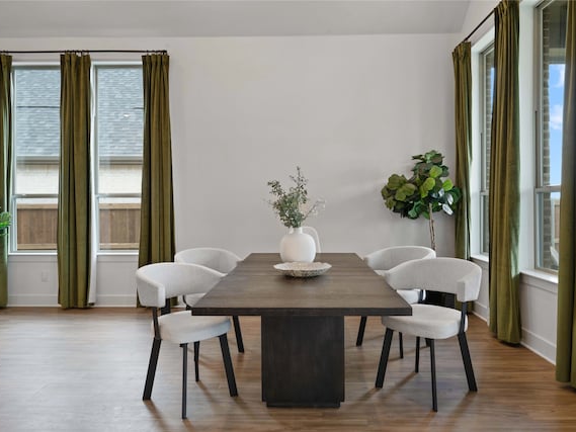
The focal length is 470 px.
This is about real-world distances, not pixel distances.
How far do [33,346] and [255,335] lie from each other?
1812mm

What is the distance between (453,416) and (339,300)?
3.34 feet

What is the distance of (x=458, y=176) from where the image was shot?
510 cm

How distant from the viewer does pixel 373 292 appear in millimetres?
2268

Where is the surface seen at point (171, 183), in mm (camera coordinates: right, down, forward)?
(-1296, -361, 5247)

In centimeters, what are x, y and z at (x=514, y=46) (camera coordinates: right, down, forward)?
(179, -134, 370)

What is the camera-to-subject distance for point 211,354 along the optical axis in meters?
3.57

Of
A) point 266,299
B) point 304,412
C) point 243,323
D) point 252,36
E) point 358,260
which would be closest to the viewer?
point 266,299

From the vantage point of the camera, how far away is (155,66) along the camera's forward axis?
5.24 metres

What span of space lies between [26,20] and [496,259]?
213 inches

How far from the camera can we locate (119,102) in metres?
5.49

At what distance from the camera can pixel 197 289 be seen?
10.0 feet

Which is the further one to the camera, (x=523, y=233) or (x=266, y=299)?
(x=523, y=233)

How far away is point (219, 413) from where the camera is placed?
8.34ft

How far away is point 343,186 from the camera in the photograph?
17.5ft

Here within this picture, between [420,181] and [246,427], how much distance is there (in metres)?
3.20

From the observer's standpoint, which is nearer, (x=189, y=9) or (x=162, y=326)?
(x=162, y=326)

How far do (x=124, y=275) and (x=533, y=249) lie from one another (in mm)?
4223

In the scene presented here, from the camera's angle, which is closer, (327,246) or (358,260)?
(358,260)

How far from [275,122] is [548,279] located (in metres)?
3.21

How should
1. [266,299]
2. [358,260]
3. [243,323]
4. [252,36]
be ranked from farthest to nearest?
[252,36] > [243,323] > [358,260] > [266,299]

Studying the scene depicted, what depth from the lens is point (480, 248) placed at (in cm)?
498

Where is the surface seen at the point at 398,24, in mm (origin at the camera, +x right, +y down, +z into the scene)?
(1212, -2102, 5152)
